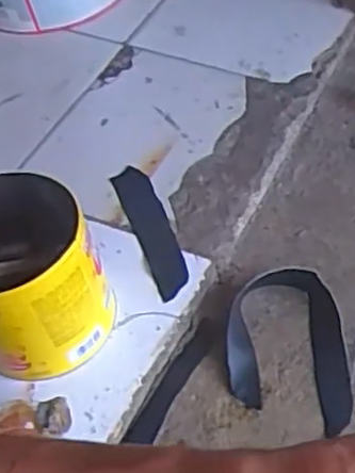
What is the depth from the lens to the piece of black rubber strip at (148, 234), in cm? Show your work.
Edges: (123, 169), (178, 293)
Real size across the line of sight: about 16.0 cm
Apparent size = sqrt((178 - 123)^2 + (293 - 169)^2) = 136 px
Focal length: about 740 px
Distance = focal length * real size / apparent size = 740 * 16.0 / 136 = 87.1 cm
